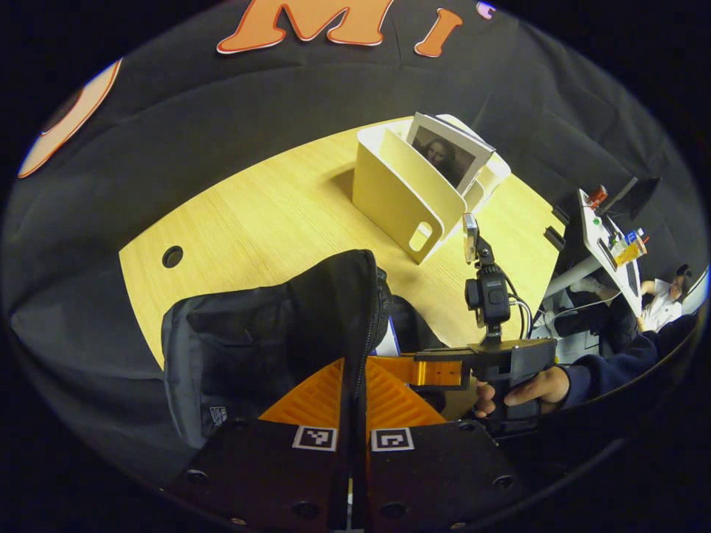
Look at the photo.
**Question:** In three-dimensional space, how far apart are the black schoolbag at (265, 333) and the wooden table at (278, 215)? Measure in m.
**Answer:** Roughly 0.297 m

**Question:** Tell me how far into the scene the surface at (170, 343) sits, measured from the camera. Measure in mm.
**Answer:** Roughly 261 mm

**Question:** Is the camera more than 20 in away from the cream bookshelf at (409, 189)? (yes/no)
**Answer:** No

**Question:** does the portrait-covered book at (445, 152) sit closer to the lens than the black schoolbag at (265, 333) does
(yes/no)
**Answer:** No

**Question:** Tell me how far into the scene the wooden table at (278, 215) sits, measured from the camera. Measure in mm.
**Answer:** Roughly 486 mm

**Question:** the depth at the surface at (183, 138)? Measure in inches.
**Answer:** Roughly 12.1 in

